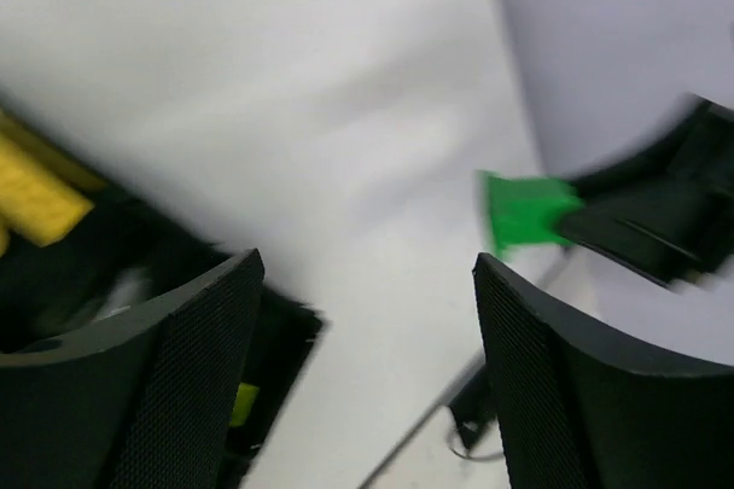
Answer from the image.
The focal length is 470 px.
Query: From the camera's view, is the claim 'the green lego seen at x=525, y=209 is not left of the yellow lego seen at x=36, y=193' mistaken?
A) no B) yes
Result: A
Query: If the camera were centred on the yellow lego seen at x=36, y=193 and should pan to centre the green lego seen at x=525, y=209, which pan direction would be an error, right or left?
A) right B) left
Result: B
